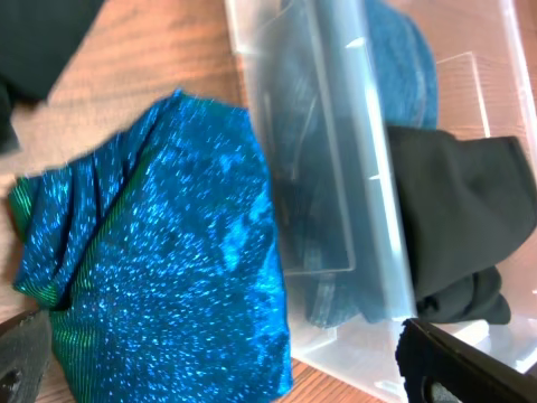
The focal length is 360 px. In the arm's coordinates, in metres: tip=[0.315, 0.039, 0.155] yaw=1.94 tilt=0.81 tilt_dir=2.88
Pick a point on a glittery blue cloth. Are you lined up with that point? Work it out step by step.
Glittery blue cloth: at (150, 269)
Where the gripper would land, going straight down: (117, 299)
Error right in the picture ~ 0.017 m
Error up in the picture ~ 0.015 m
Picture right, in the arm's axes = (cos(yaw), sin(yaw)) = (cos(1.94), sin(1.94)) = (-0.361, 0.933)
Picture up, in the arm's axes = (-sin(yaw), cos(yaw)) = (-0.933, -0.361)
Move = error right * picture right + error up * picture up = 0.017 * (-0.361, 0.933) + 0.015 * (-0.933, -0.361) = (-0.020, 0.010) m
Target = tip + move = (0.315, 0.039) + (-0.020, 0.010) = (0.295, 0.049) m
Distance to move = sqrt((-0.020)**2 + 0.010**2) = 0.022 m
Lined up (within 0.02 m)? 0.022 >= 0.02, so no
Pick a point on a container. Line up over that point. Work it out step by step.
Container: at (312, 95)
Where the gripper would land, going straight down: (117, 299)
Error right in the picture ~ 0.123 m
Error up in the picture ~ 0.133 m
Picture right, in the arm's axes = (cos(yaw), sin(yaw)) = (cos(1.94), sin(1.94)) = (-0.361, 0.933)
Picture up, in the arm's axes = (-sin(yaw), cos(yaw)) = (-0.933, -0.361)
Move = error right * picture right + error up * picture up = 0.123 * (-0.361, 0.933) + 0.133 * (-0.933, -0.361) = (-0.168, 0.067) m
Target = tip + move = (0.315, 0.039) + (-0.168, 0.067) = (0.147, 0.106) m
Distance to move = sqrt((-0.168)**2 + 0.067**2) = 0.181 m
Lined up to begin with (within 0.02 m)? 0.181 >= 0.02, so no
